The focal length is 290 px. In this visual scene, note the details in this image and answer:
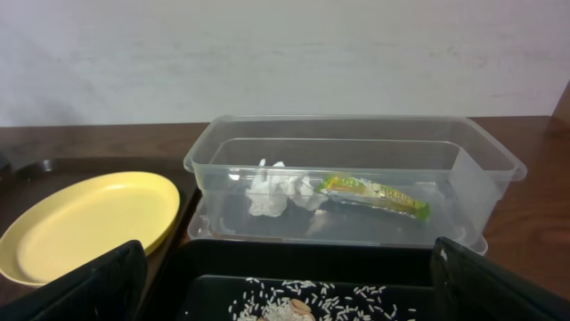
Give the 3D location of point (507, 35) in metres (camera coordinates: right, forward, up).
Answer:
(0.410, 0.522, 0.226)

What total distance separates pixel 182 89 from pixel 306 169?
1.383 ft

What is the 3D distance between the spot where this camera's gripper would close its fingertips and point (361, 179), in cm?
19.7

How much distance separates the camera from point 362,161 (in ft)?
1.282

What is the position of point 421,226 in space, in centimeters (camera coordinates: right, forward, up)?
(14.8, 30.5, -7.1)

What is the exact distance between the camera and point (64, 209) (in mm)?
370

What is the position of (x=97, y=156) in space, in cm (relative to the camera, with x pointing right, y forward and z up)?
(-32.6, 50.6, 0.5)

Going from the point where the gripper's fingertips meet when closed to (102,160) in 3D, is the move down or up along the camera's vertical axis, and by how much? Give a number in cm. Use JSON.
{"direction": "up", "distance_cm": 3.2}

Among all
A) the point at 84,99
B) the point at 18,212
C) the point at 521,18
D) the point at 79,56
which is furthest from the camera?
the point at 84,99

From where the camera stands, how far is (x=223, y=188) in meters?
0.294

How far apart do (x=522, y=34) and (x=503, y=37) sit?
32 millimetres

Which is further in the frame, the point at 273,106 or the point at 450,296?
the point at 273,106

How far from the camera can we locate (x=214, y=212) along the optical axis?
12.55 inches

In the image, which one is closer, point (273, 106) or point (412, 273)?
point (412, 273)

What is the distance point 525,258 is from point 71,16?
2.512ft

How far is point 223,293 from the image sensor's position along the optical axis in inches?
10.52

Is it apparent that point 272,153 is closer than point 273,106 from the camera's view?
Yes

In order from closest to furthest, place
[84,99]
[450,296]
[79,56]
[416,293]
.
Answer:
[450,296] < [416,293] < [79,56] < [84,99]

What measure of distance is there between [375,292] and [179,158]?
355mm

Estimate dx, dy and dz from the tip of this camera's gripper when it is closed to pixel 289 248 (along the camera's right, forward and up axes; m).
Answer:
(0.006, 0.175, -0.048)

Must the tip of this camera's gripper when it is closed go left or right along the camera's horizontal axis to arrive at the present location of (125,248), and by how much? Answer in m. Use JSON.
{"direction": "left", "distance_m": 0.048}

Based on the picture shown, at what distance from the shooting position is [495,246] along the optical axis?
308 millimetres

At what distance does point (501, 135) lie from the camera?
1.743ft

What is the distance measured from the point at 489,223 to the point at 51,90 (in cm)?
79.9

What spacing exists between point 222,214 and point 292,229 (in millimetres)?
79

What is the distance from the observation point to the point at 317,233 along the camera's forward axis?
1.025 feet

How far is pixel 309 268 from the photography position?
27.4 centimetres
